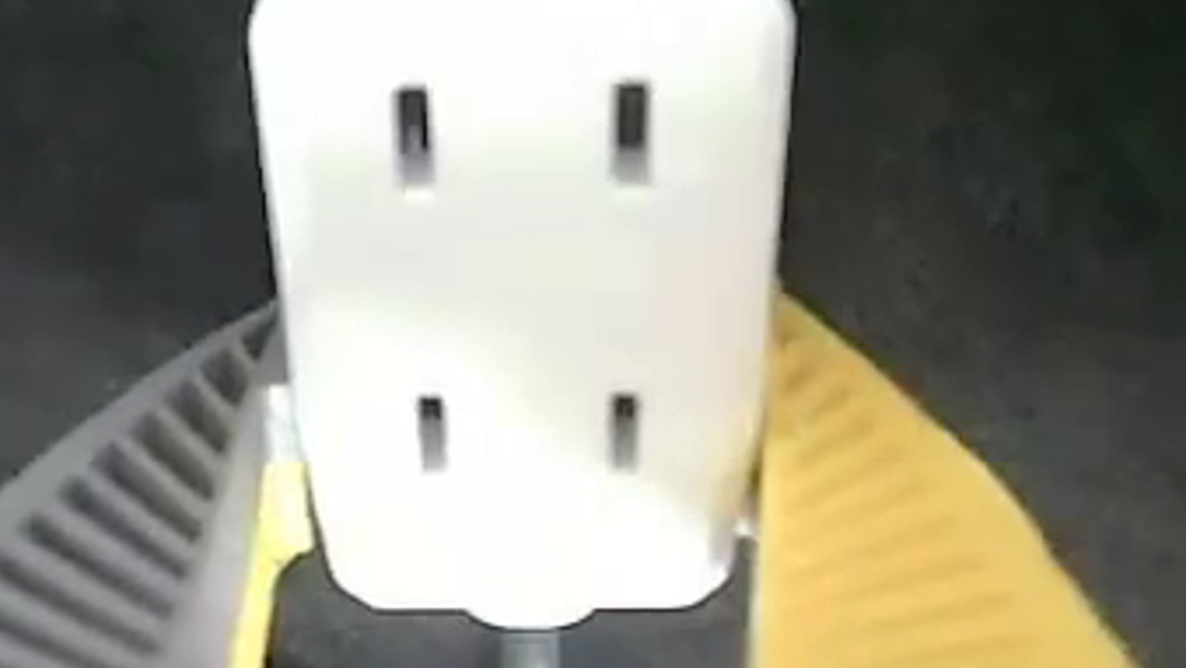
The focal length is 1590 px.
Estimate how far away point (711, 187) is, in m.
0.09
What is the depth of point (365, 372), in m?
0.10
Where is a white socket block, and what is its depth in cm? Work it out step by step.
Position in the image: (526, 57)
Edges: (274, 239), (774, 239)
Size in pixels = 774 - 274 = 500 px
True size ≈ 3.0 cm
Depth = focal length · true size / size in pixels = 1590 · 3.0 / 500 = 9.5 cm
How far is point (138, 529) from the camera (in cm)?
9.9
